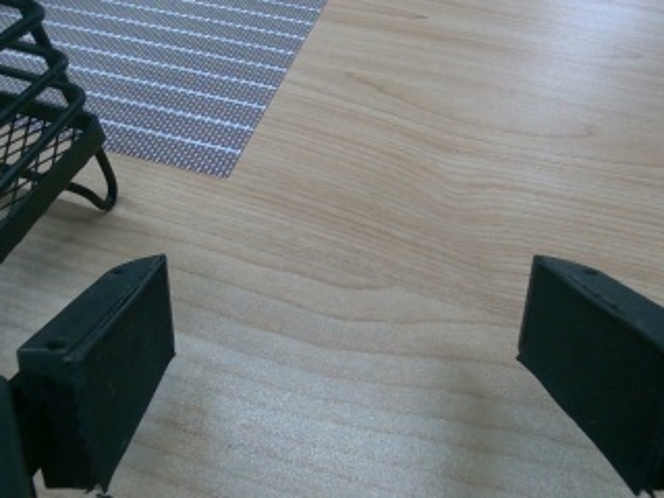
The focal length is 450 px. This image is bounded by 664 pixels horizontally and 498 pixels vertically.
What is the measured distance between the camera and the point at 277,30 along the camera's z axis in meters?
0.199

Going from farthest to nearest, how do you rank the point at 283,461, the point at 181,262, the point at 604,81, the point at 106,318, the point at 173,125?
the point at 604,81
the point at 173,125
the point at 181,262
the point at 283,461
the point at 106,318

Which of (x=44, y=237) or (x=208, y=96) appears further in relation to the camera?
(x=208, y=96)

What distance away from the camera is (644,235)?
0.149 meters

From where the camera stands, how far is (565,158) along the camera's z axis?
166 millimetres

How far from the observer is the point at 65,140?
0.113 m

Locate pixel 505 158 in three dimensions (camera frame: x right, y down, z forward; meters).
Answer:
(0.061, -0.032, 0.163)

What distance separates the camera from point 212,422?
4.15 inches

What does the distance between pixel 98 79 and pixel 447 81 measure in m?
0.139

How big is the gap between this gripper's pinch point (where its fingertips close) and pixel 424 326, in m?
0.029

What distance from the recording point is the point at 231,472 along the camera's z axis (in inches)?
3.93

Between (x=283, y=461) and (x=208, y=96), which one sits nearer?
(x=283, y=461)

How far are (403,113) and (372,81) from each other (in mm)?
21

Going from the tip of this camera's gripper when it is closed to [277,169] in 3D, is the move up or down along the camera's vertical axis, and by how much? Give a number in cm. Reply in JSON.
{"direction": "up", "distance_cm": 3.3}

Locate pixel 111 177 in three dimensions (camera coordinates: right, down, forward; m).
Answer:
(-0.067, -0.022, 0.132)

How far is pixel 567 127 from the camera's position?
0.579 ft

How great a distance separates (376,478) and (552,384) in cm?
4.4

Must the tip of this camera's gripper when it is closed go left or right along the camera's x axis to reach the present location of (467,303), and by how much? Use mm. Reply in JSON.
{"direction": "right", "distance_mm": 35}

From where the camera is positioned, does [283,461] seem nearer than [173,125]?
Yes

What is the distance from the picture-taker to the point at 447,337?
12.3 centimetres

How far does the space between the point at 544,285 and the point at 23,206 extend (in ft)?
0.354

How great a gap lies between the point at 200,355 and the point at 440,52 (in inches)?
6.40

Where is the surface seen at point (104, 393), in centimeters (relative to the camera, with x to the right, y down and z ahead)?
(-3.2, 2.1, 6.2)

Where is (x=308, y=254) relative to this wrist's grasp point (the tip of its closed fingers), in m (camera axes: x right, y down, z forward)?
(-0.010, -0.005, 0.021)

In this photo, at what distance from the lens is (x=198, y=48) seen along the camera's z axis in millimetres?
187

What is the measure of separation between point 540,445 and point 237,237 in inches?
3.79

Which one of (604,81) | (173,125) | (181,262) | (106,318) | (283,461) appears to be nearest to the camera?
(106,318)
